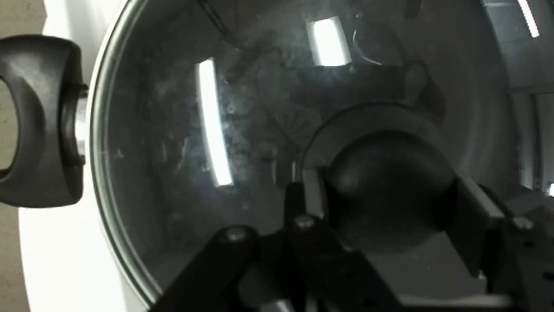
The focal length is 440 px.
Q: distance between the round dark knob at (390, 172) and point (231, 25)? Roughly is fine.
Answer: Just about 109 mm.
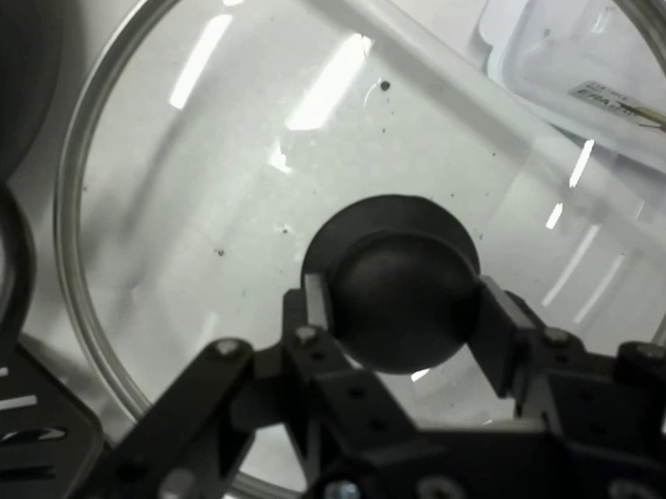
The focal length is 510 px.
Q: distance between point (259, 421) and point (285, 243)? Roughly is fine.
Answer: Just about 158 mm.
